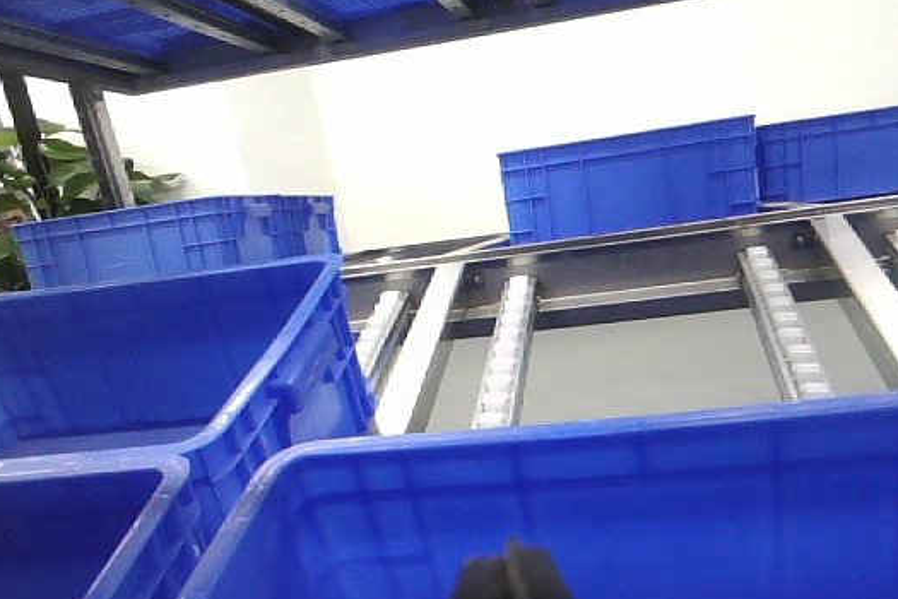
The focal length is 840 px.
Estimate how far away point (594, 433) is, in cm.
45.7
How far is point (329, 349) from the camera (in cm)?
72.7
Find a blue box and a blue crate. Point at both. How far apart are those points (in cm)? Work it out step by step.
Blue box: pixel (209, 233), depth ~ 154.8 cm
Blue crate: pixel (685, 173), depth ~ 144.4 cm
Difference in the image plane ~ 85.1 cm
Depth difference = 154.8 - 144.4 = 10.4 cm
Distance = sqrt(difference in the image plane**2 + depth difference**2) = sqrt(85.1**2 + 10.4**2) = 85.7 cm
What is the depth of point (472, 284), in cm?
115.2
